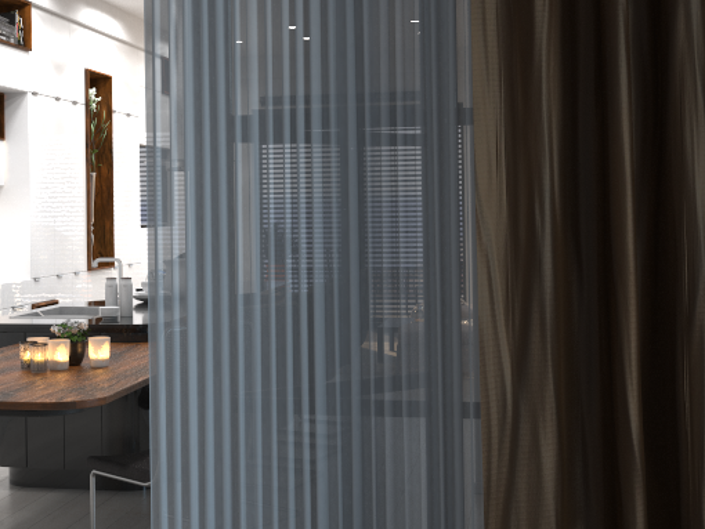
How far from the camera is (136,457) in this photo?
5009mm

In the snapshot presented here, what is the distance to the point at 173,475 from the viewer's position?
78.1 inches

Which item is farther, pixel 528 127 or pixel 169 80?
pixel 169 80

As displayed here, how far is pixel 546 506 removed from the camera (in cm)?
176

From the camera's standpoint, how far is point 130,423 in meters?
6.20

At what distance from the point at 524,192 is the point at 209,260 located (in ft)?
1.71

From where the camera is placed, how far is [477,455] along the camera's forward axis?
1.91 metres

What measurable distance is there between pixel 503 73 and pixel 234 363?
0.63m

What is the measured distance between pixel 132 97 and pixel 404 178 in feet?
33.1

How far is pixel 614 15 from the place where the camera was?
1.74m

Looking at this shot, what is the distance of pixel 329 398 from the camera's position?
197cm

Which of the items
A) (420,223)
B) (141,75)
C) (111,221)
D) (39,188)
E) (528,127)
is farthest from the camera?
(141,75)

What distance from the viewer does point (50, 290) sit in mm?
9600

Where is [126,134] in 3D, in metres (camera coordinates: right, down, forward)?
(-2.15, -1.23, 11.49)

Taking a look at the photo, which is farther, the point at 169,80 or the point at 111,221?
the point at 111,221

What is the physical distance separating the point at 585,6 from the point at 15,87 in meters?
7.72

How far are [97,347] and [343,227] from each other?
3.42 metres

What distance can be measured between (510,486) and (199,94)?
779 millimetres

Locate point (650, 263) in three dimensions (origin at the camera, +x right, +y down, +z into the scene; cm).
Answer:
(43, 0, 183)

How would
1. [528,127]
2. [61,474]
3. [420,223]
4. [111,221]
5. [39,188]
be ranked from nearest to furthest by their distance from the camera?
[528,127]
[420,223]
[61,474]
[39,188]
[111,221]

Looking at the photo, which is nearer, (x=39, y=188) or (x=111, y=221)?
(x=39, y=188)

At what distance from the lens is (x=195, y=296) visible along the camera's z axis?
1.97 metres

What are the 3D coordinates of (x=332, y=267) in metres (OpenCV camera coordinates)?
(-0.03, 0.00, 1.95)
